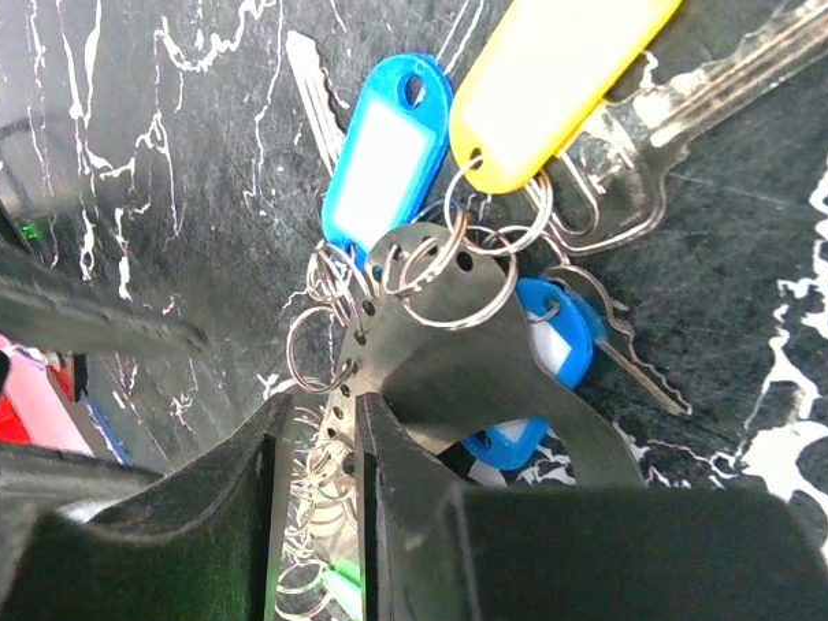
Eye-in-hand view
**Does the small blue-headed key located at <397, 130> sit sideways between the silver key located at <567, 274> and the image's right edge?**
no

**Counting pixel columns from the left edge, does the small blue-headed key located at <397, 130> sit in a lower-numbered column than the silver key located at <567, 274>?**
yes

**Suppose the image were accidentally flipped left-to-right. On which side of centre would the yellow-tagged key located at <563, 47> then be, left or right?**
left

